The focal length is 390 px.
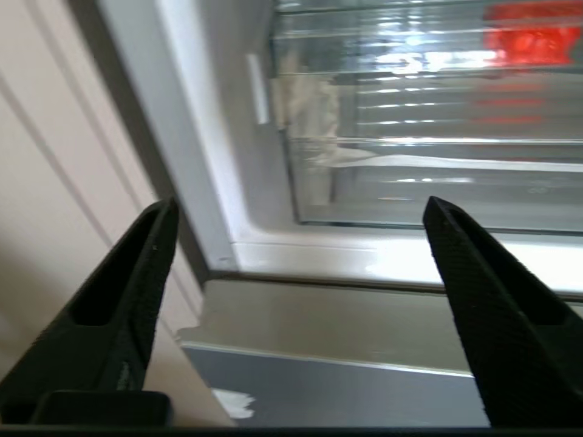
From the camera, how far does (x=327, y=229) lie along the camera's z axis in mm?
297

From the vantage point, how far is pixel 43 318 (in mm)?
532

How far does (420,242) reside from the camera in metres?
0.290

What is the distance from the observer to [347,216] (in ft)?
0.973

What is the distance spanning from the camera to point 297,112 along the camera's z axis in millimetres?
243

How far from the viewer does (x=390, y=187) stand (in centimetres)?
28.6

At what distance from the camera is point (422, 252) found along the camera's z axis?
29.5 centimetres

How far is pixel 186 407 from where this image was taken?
72.6 centimetres
